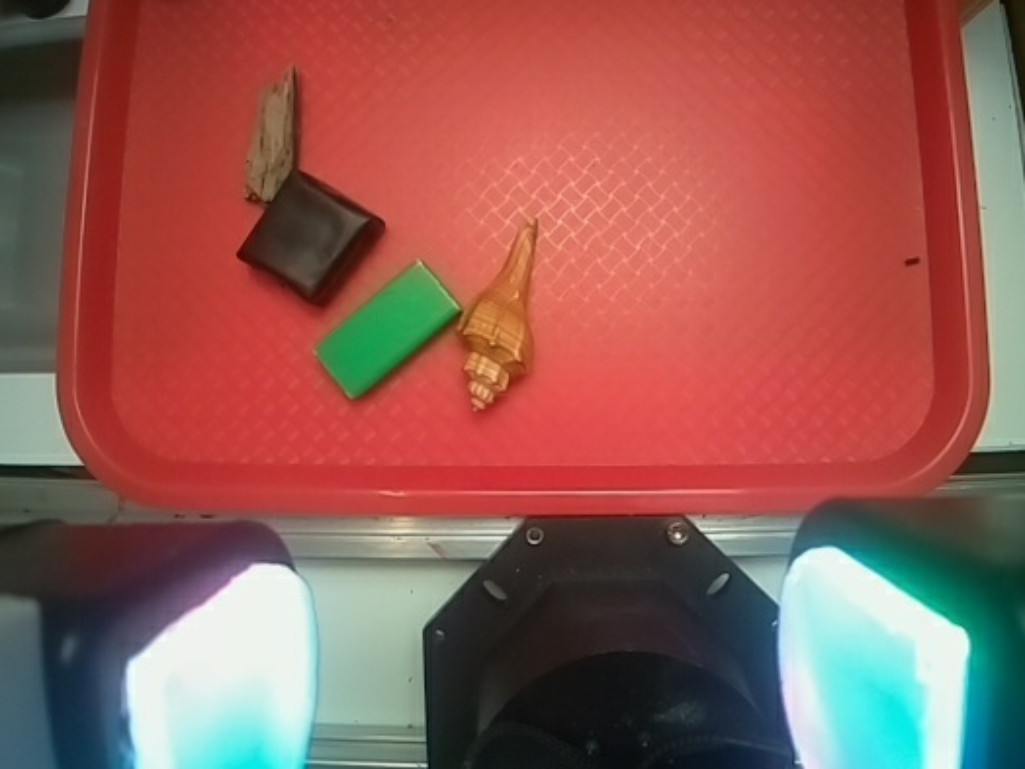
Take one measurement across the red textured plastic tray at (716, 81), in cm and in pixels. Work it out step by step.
Physical span ≈ 41.6 cm
Opposite edges: (70, 186), (974, 193)
Span in the image = √((974 - 70)² + (193 - 186)²) = 904 px
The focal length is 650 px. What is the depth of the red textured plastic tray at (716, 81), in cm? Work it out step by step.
Distance = focal length · physical span / span in the image = 650 · 41.6 / 904 = 29.9 cm
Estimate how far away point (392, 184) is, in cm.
30.0
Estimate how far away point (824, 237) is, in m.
0.29
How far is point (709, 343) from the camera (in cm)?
29.1
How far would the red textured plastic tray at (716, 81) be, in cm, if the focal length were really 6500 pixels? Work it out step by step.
Distance = focal length · physical span / span in the image = 6500 · 41.6 / 904 = 299.1 cm
